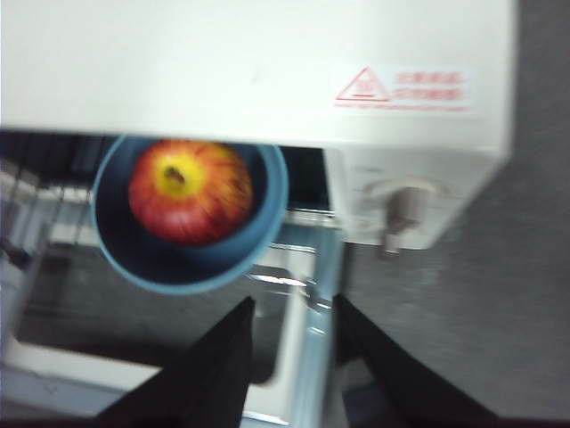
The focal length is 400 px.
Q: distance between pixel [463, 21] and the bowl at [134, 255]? 21.2 cm.
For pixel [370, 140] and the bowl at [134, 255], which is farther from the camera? The bowl at [134, 255].
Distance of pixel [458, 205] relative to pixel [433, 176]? 4.4 cm.
